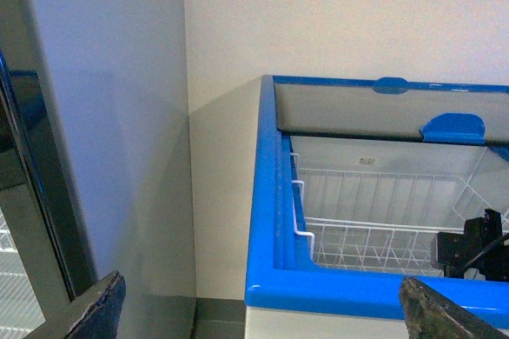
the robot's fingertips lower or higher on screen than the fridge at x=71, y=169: lower
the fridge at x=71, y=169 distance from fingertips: 23.9 cm
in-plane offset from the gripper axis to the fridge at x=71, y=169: 14.0 cm left, then 4.1 cm down
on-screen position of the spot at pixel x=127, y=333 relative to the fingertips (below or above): below
